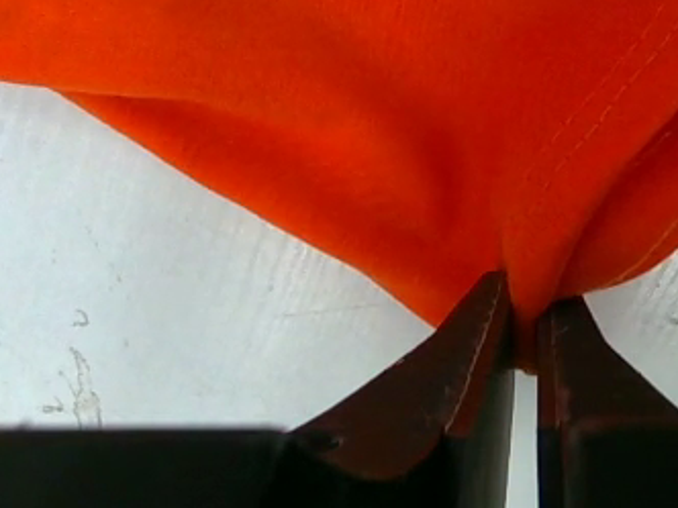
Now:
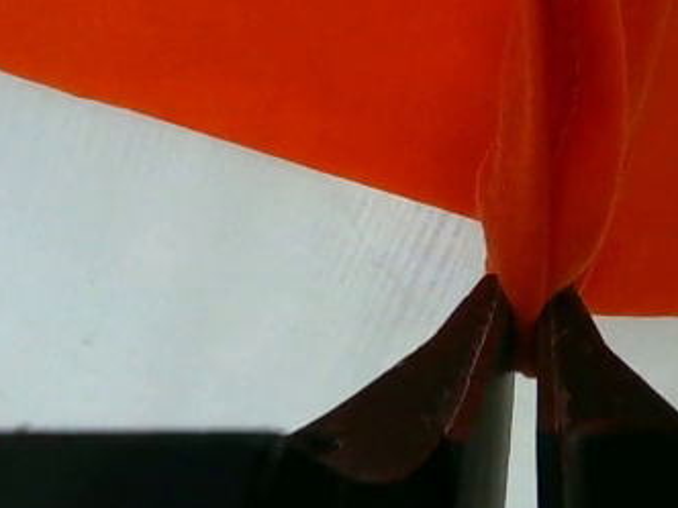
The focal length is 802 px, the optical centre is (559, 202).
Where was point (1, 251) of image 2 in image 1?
out of view
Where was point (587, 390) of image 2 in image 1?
on the gripper
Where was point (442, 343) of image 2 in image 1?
on the gripper
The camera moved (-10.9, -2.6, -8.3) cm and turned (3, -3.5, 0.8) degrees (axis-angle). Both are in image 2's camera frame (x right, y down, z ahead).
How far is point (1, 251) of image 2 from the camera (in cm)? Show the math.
Match in image 1: out of view, so can't triangulate
Depth by eye: about 26.0 cm
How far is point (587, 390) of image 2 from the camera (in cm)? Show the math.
Match in image 1: it moves with the camera, so can't triangulate
Depth by eye: about 9.2 cm
